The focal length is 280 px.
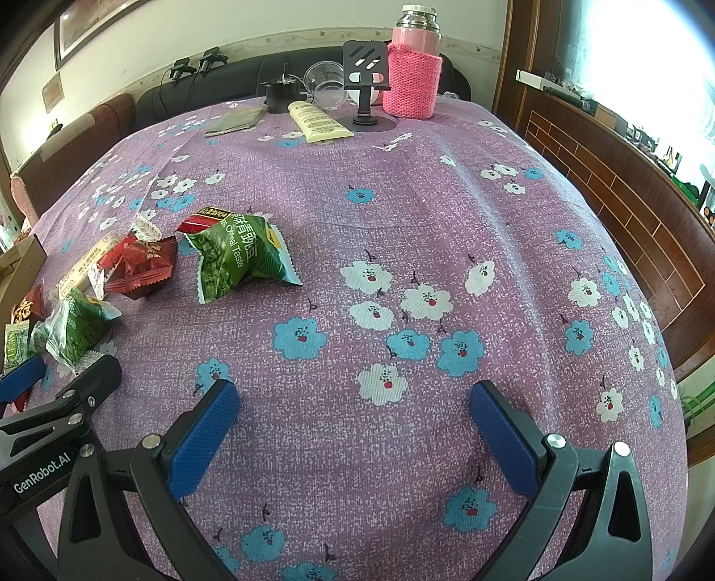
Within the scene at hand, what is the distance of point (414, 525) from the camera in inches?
2.95

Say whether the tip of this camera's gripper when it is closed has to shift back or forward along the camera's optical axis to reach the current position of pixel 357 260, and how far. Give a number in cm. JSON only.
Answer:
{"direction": "forward", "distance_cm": 2.4}

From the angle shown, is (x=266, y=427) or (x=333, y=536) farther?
(x=266, y=427)

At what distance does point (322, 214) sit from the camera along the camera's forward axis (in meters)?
0.178

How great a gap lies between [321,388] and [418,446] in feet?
0.153

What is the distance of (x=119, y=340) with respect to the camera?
0.396 feet

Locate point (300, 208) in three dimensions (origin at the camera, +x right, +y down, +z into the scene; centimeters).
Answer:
(-3.7, -6.5, 18.2)

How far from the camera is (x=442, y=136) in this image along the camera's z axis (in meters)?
0.269

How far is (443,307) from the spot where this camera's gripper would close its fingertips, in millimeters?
57

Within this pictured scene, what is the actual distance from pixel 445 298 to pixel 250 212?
0.148m

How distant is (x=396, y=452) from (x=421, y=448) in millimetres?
10

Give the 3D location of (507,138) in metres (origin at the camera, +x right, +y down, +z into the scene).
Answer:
(0.202, -0.215, 0.273)

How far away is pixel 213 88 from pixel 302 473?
1.535 m

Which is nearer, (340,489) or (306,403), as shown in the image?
(340,489)

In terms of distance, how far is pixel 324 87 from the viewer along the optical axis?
33.7 centimetres

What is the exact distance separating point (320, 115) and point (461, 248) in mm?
251

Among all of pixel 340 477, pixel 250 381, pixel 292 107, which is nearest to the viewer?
pixel 340 477

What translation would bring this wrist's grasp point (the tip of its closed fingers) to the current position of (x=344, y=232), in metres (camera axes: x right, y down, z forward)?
(-0.007, -0.080, 0.038)

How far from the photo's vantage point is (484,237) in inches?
5.76

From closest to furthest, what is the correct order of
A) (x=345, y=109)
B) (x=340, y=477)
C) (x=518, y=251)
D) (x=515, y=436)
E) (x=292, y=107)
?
1. (x=515, y=436)
2. (x=340, y=477)
3. (x=518, y=251)
4. (x=292, y=107)
5. (x=345, y=109)

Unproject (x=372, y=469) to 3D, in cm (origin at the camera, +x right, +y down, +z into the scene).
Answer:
(0.7, 6.3, 9.1)

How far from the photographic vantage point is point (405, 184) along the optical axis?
0.204 metres

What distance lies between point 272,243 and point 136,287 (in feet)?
0.279

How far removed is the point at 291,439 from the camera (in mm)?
98

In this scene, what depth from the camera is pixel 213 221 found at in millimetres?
157

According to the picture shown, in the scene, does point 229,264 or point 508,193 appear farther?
point 508,193

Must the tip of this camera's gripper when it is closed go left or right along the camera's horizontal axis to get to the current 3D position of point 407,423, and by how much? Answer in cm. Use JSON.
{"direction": "right", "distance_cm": 2.0}
